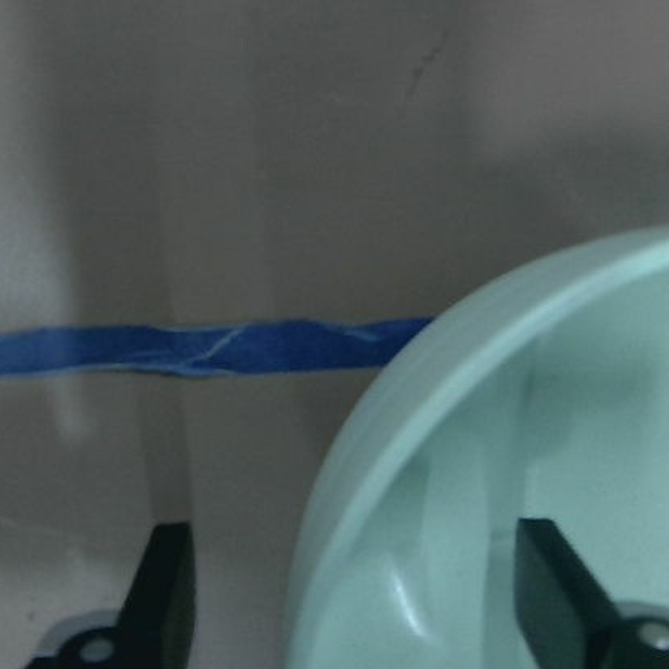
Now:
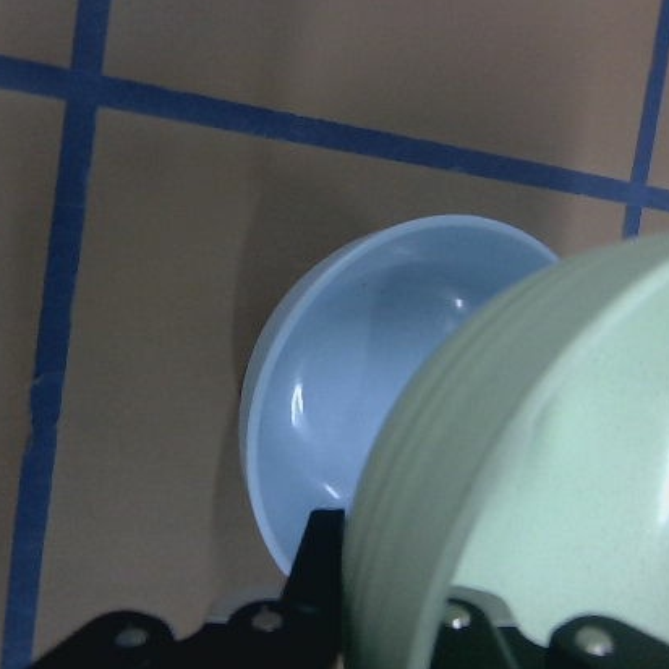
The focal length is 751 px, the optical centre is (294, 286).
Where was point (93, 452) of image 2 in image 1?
out of view
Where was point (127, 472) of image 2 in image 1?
out of view
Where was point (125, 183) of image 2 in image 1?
out of view
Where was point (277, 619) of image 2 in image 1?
on the gripper
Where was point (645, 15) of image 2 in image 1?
out of view
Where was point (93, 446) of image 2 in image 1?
out of view
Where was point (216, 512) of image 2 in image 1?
out of view
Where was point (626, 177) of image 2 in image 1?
out of view
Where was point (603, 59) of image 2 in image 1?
out of view
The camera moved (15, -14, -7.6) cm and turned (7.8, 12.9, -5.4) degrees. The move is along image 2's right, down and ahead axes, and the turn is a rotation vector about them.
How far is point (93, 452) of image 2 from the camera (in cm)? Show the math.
In image 1: out of view, so can't triangulate
Estimated depth ≈ 25.4 cm
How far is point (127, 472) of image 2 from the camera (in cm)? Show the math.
In image 1: out of view, so can't triangulate
Estimated depth ≈ 25.9 cm
